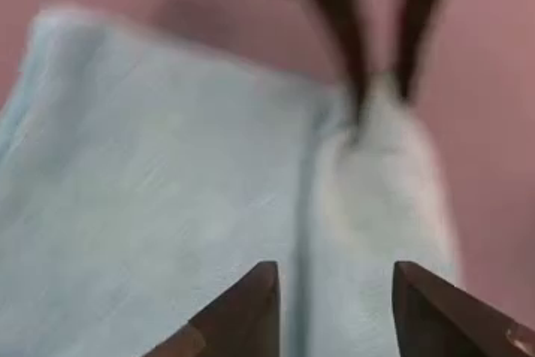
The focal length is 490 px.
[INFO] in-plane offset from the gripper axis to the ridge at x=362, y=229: 2.0 centimeters right, 2.6 centimeters down.
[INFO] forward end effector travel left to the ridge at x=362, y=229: 9.4 centimeters.
